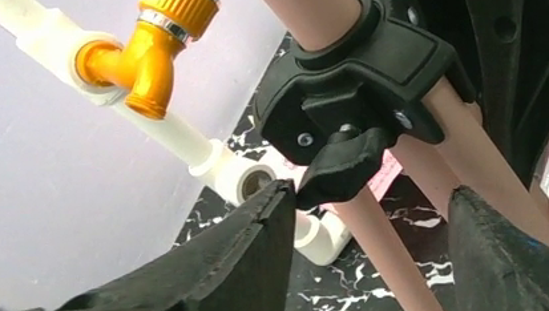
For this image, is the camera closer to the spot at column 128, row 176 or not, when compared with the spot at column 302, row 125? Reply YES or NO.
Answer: NO.
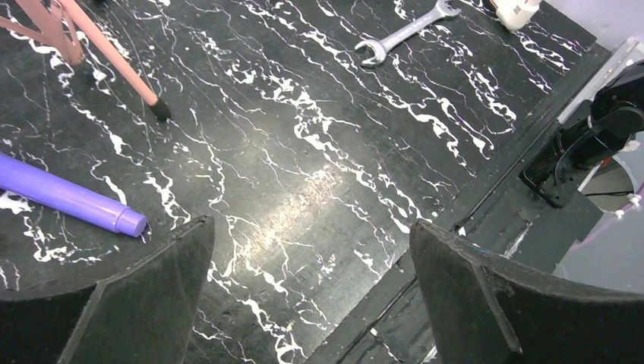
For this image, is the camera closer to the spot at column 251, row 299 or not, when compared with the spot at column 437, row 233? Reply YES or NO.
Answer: NO.
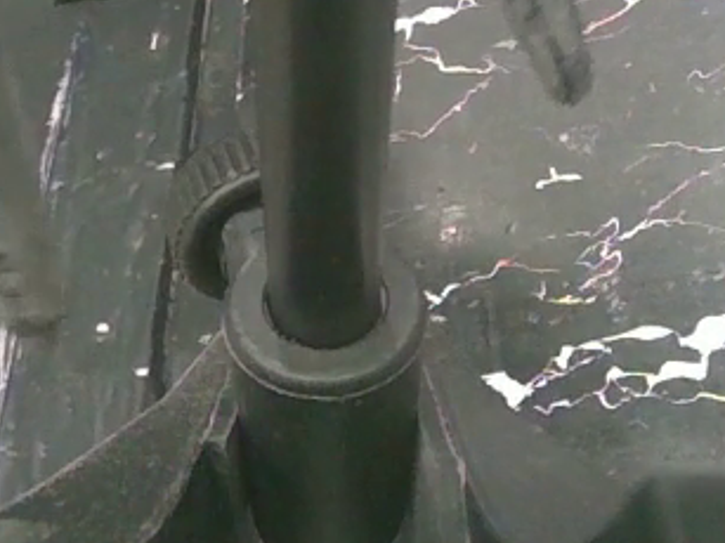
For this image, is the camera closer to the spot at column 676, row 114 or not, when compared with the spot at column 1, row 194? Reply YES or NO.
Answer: NO.
